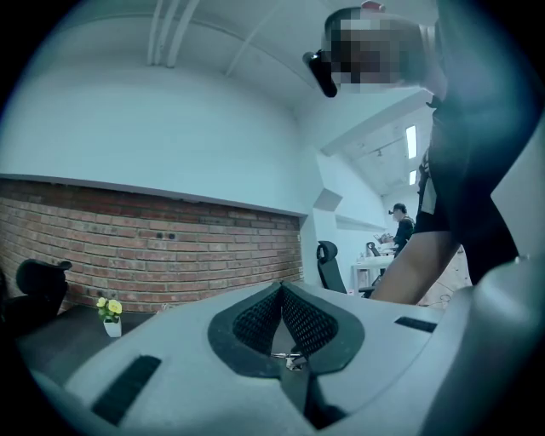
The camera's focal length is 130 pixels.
estimated depth of pixel (381, 214): 4.17 metres
closest between pixel (302, 231) and pixel (391, 186): pixel (302, 231)
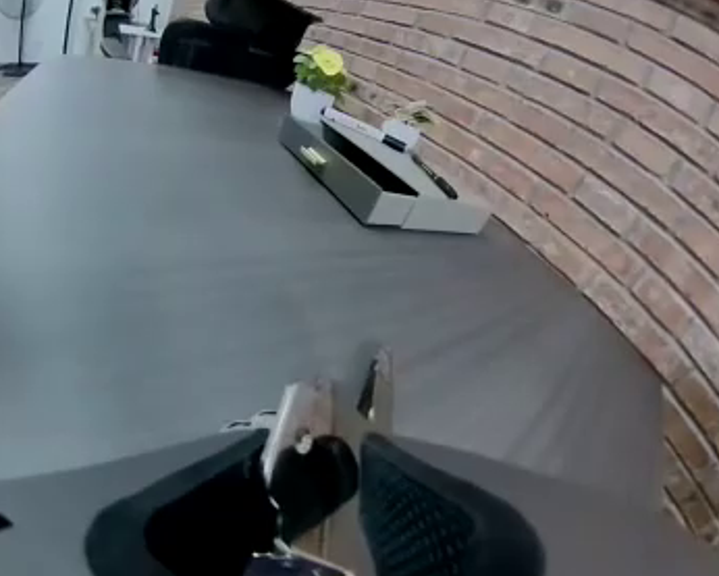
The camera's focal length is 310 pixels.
estimated depth of pixel (277, 288): 0.21 metres
closest between pixel (150, 111) and pixel (254, 40): pixel (150, 111)
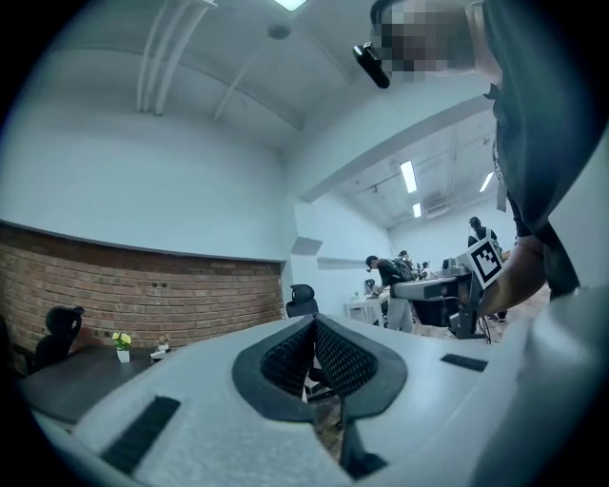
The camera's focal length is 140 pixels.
estimated depth of pixel (306, 153): 1.65 metres
closest between pixel (399, 214) and pixel (271, 269): pixel (271, 269)
